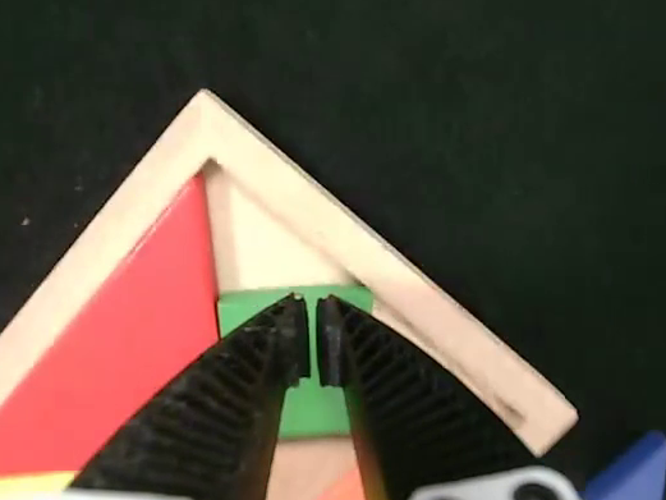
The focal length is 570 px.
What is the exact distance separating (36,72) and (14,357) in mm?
65

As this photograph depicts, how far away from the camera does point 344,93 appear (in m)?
0.131

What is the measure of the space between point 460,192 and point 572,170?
27mm

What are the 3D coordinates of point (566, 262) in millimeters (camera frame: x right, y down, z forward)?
(59, 3, 141)

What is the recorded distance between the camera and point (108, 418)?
0.472 ft

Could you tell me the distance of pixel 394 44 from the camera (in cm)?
12.9

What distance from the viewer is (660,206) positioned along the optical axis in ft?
0.452

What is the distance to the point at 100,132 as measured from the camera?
13.4 cm

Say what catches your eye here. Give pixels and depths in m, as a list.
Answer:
- red triangle [118,336]: 0.138 m
- blue triangle [629,475]: 0.147 m

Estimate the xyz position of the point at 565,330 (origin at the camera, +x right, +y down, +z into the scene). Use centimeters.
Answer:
(6.0, 2.1, 14.6)

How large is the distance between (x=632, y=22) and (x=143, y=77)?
0.111 m

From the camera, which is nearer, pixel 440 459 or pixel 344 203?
pixel 440 459

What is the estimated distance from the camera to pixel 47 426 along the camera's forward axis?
14.4 centimetres

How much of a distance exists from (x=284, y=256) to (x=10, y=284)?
0.212 feet

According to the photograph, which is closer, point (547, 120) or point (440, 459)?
point (440, 459)

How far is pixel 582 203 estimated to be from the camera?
0.138m

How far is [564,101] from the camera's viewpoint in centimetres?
13.2

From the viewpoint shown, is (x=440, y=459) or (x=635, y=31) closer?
(x=440, y=459)
